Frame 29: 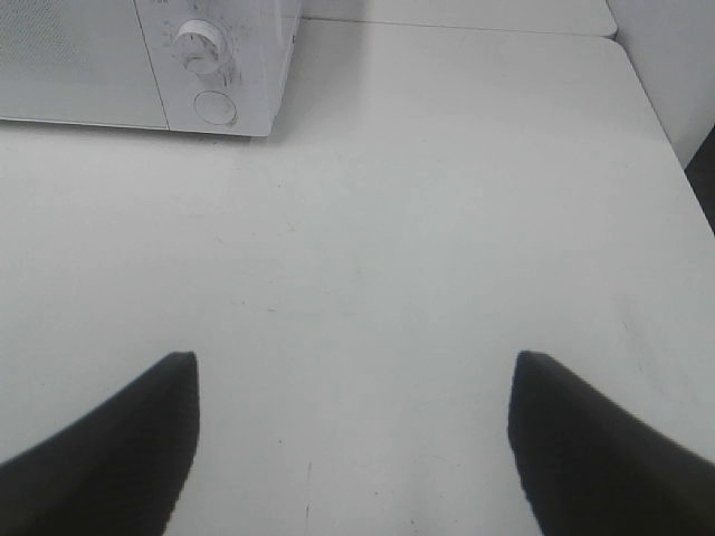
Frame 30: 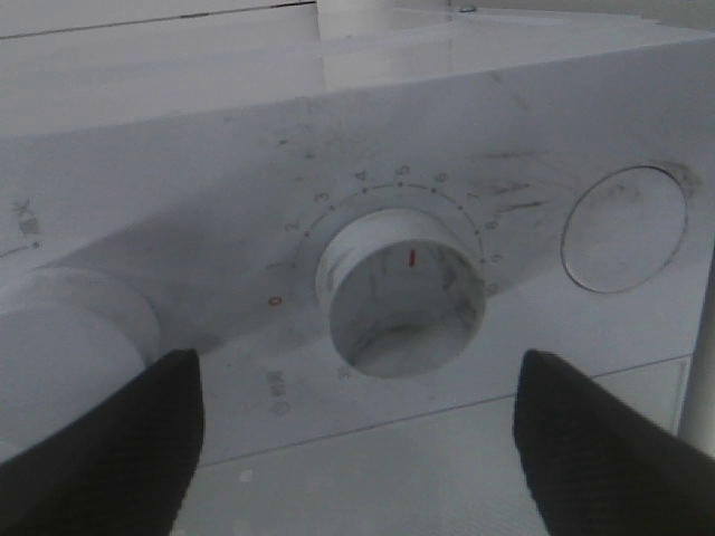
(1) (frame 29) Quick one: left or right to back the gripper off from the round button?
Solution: right
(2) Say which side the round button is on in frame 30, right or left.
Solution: right
